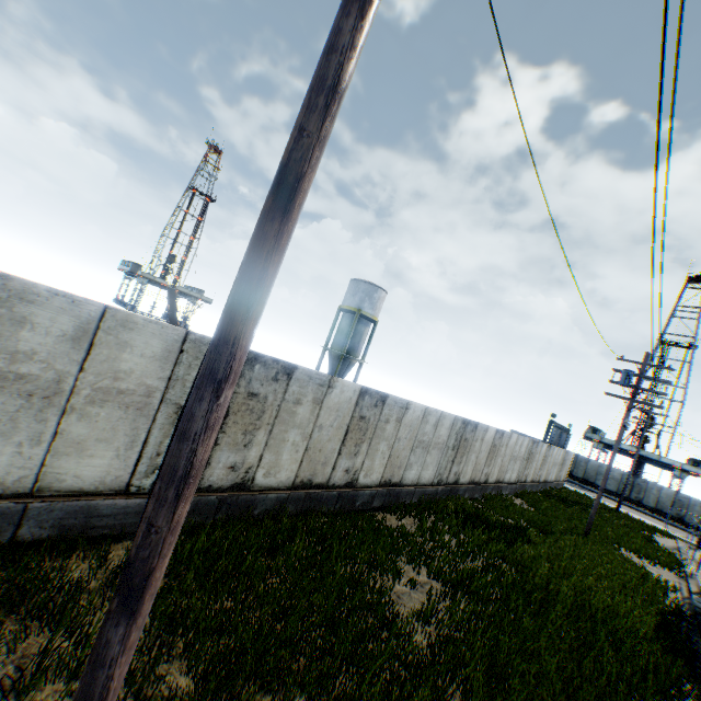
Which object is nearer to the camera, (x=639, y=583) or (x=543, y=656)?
(x=543, y=656)

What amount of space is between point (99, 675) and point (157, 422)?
15.3ft

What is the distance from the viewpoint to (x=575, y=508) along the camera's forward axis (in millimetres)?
23766

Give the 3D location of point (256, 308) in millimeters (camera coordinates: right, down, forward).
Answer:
(-527, -237, 1972)

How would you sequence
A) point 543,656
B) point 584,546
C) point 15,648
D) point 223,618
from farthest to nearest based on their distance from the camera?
point 584,546, point 543,656, point 223,618, point 15,648

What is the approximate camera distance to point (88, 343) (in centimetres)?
509

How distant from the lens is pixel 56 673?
364 cm

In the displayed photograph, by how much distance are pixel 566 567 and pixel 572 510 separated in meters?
13.1

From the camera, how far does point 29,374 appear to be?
15.5ft

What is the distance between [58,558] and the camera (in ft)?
17.2

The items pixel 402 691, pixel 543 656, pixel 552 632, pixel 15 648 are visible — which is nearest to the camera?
pixel 15 648

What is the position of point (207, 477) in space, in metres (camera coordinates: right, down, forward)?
(-2.82, 2.50, 6.92)

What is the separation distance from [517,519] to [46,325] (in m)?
18.1

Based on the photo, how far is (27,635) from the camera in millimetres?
3957

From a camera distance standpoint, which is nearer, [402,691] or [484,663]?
[402,691]

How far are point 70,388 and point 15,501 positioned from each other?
5.54 feet

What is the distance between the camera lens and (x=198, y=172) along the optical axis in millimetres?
67375

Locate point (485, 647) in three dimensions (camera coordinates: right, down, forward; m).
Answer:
(2.43, 5.33, 6.29)

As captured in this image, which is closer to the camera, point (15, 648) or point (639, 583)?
point (15, 648)

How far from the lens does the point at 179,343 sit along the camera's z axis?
5973 millimetres

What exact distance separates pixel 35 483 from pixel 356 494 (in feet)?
24.8

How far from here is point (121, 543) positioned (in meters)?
5.99

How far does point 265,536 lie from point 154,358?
4.18 m
